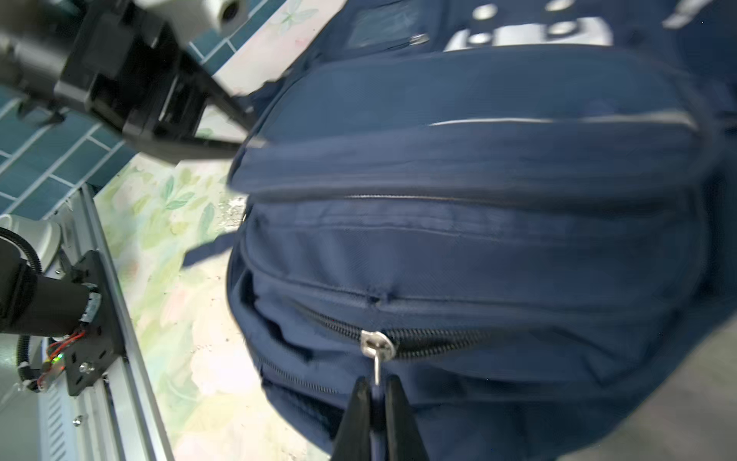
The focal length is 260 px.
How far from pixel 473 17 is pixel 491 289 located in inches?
8.96

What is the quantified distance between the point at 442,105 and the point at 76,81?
0.611ft

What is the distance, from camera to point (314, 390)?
0.477ft

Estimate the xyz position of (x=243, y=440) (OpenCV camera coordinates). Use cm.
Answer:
(-11.3, 16.1, 22.3)

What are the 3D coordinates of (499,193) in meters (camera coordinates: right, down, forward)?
(0.050, -0.017, 0.103)

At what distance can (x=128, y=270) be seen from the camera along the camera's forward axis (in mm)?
365

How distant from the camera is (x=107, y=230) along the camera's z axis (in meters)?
0.423

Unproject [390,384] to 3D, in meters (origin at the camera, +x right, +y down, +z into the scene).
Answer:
(0.005, 0.045, 0.086)

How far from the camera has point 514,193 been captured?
10.2 cm

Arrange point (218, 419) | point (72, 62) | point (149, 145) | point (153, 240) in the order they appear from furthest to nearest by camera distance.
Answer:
point (153, 240) → point (218, 419) → point (149, 145) → point (72, 62)

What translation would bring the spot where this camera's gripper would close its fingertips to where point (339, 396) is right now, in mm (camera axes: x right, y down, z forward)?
(-17, 25, 40)

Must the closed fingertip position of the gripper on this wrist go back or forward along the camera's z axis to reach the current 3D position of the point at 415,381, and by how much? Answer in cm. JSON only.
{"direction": "forward", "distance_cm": 2.7}

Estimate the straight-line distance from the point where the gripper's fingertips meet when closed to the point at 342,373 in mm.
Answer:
40

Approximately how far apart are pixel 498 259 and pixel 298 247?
0.090 meters

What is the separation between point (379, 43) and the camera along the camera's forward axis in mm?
253

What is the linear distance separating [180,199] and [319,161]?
365 mm

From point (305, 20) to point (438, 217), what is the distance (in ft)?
1.798

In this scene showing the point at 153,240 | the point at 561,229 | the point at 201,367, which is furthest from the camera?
the point at 153,240

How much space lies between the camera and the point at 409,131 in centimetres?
12.8

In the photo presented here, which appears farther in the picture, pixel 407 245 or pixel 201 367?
pixel 201 367

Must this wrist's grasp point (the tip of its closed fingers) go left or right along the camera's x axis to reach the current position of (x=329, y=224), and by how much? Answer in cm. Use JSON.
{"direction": "left", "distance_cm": 2.0}

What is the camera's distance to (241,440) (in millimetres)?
223

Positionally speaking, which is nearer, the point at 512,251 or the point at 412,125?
the point at 512,251

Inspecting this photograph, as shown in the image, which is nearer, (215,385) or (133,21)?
(133,21)

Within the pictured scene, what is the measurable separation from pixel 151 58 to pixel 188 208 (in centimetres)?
27.2

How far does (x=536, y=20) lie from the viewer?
0.196m

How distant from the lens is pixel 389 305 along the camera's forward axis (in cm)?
10.4
